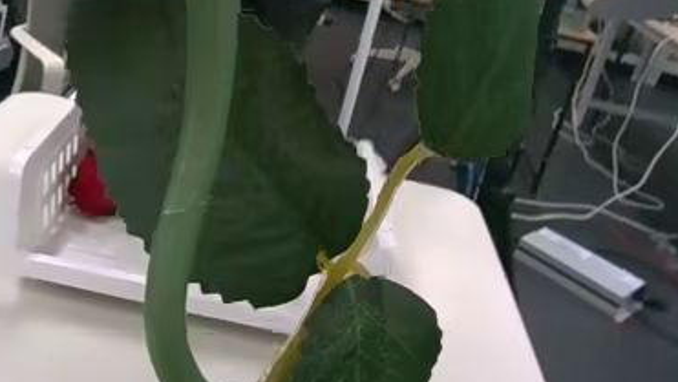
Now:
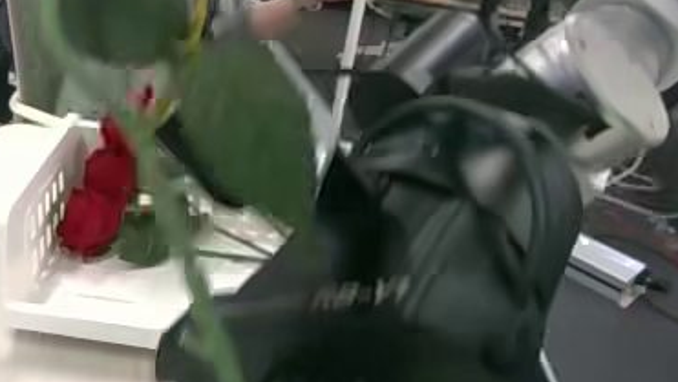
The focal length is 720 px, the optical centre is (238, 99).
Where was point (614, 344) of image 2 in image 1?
[607, 357]
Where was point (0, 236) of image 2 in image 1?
[14, 187]
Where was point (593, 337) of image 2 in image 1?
[585, 348]
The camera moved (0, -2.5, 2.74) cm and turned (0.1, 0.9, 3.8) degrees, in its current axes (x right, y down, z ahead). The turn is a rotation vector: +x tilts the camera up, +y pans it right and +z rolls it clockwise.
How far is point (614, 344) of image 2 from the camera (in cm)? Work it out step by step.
Same point in image 1: (607, 357)
Lens distortion: small
Without the rotation = (607, 357) rotated by (-0.1, -0.9, -3.8) degrees = (609, 332)
Parallax in y = 332 - 344 = -12 px
Pixels from centre = 332 - 99 = 233 px
Depth = (focal length * move down - pixels from centre * move ahead) / parallax = (720 * (-2.5) - 233 * 2.74) / (-12) = (-1800 - 638.42) / (-12) = -2438.42 / (-12) = 203.2 cm
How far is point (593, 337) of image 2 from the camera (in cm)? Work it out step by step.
Same point in image 1: (585, 348)
Lens distortion: small
Without the rotation = (585, 348) rotated by (-0.1, -0.9, -3.8) degrees = (587, 325)
Parallax in y = 325 - 337 = -12 px
Pixels from centre = 325 - 99 = 226 px
Depth = (focal length * move down - pixels from centre * move ahead) / parallax = (720 * (-2.5) - 226 * 2.74) / (-12) = (-1800 - 619.24) / (-12) = -2419.24 / (-12) = 201.6 cm
